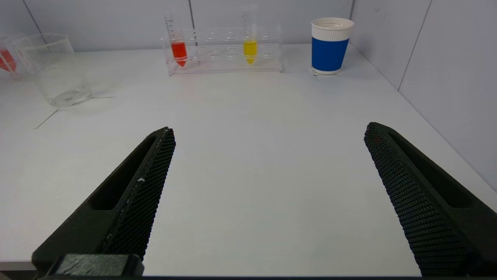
If the graduated test tube at pixel column 173, row 25 drifted to the right in the image, would it gain clearance from the blue-and-white cup at pixel column 332, row 28?
No.
Were the blue-and-white cup at pixel column 332, row 28 swapped with the graduated test tube at pixel column 173, row 25, would the blue-and-white cup at pixel column 332, row 28 move toward the right side of the frame?
No.
